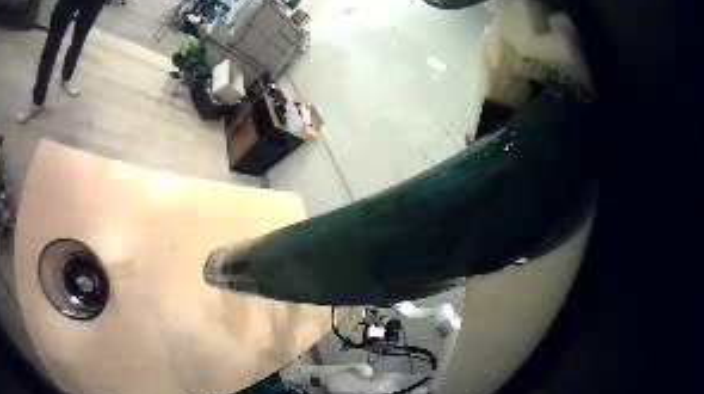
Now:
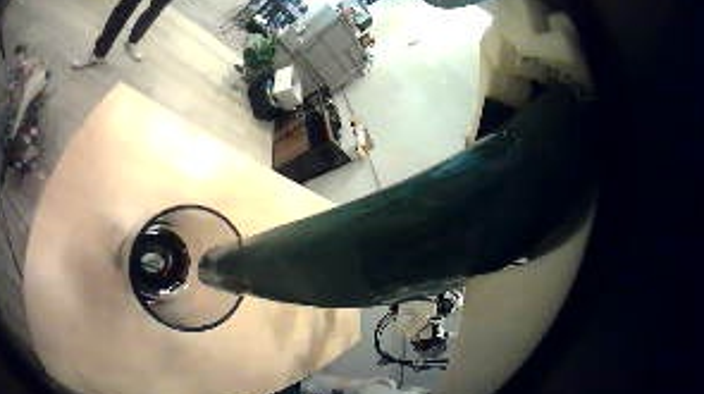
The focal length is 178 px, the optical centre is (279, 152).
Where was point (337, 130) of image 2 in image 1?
[282, 114]
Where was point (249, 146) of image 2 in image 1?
[202, 152]
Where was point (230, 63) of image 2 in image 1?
[166, 71]
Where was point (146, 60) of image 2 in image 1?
[84, 93]
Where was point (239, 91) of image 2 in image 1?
[181, 97]
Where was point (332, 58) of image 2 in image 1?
[268, 42]
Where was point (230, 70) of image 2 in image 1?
[167, 79]
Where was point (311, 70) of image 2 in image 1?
[249, 59]
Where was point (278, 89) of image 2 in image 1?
[216, 87]
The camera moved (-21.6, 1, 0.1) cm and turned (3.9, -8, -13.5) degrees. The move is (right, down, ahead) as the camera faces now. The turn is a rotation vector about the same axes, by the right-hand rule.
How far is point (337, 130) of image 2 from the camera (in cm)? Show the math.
Same point in image 1: (282, 114)
Lens distortion: small
With the camera's turn undone = (282, 114) rotated by (-3.9, 8, 13.5) degrees = (314, 131)
Disparity in x = 314 - 337 = -23 px
Pixels from centre = 314 - 279 = 35 px
Depth = (focal length × move right - pixels from centre × move ahead) / disparity = (178 × (-21.6) - 35 × 0.1) / (-23) = (-3844.8 - 3.5) / (-23) = -3848.3 / (-23) = 167.3 cm
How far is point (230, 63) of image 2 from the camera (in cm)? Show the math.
Same point in image 1: (166, 71)
Lens distortion: too large to triangulate
Depth by eye ≈ 214.6 cm
